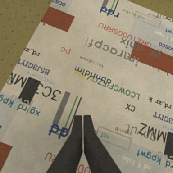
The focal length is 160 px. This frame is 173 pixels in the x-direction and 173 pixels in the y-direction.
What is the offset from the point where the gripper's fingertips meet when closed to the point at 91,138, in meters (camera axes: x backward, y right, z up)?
(0.026, 0.006, -0.001)

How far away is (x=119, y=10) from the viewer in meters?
0.182

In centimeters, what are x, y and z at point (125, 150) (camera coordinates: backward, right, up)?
(-13.9, 3.5, -5.7)

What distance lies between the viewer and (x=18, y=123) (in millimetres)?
132

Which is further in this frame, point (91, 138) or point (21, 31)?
point (21, 31)

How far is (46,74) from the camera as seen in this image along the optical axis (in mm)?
147

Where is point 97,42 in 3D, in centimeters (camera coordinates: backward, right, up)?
(-16.6, 1.2, 4.7)

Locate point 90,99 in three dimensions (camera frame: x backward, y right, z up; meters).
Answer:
(-0.147, 0.004, -0.012)

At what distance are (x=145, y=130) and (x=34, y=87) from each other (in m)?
0.112

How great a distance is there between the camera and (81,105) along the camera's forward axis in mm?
144

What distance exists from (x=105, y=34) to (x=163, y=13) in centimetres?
8.4

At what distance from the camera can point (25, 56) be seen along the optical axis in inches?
5.87

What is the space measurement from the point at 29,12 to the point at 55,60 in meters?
0.061

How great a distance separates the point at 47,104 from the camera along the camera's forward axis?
14.0 centimetres

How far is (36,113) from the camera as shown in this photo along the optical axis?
5.36 inches

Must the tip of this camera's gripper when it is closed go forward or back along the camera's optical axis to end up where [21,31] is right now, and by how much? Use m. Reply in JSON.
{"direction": "forward", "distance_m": 0.033}

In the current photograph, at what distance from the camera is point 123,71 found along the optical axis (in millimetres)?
161

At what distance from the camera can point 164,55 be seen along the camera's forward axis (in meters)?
0.174

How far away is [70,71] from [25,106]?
0.172 ft

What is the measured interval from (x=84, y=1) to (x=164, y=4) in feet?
0.336

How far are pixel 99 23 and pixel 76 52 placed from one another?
0.046m
